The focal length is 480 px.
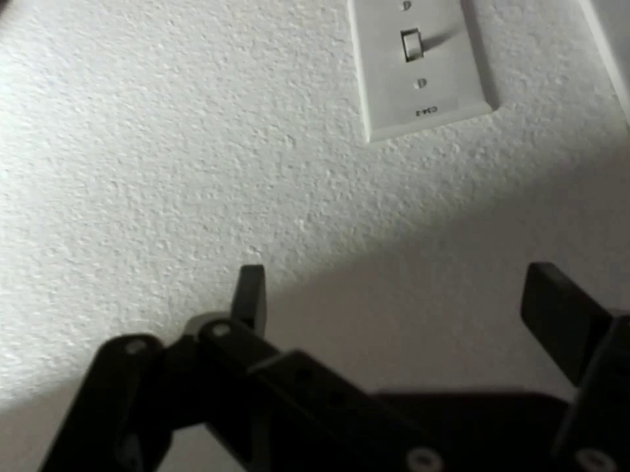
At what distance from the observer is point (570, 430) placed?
0.252 feet

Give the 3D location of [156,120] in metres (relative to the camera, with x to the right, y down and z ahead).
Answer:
(-0.115, -0.084, 0.349)

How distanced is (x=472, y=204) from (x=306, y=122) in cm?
11.6

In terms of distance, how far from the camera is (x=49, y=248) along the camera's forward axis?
33.5 cm

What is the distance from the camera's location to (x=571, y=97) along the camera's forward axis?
0.26 m

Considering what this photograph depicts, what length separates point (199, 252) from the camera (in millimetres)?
294

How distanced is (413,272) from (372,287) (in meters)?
0.02

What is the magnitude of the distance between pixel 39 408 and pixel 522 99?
13.26 inches

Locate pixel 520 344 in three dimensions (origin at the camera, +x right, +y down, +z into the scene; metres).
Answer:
(0.095, 0.050, 0.225)

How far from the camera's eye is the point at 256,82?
1.081 feet

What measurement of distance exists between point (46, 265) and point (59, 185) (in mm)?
63

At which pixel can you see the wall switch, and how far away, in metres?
(420, 68), 0.287 metres

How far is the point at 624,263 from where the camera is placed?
22.6 cm

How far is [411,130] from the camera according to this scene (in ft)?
0.92

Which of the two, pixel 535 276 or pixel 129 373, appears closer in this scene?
pixel 129 373

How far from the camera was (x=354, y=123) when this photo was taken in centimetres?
29.5

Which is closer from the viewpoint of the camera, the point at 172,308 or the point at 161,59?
the point at 172,308

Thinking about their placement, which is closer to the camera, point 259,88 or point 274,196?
point 274,196
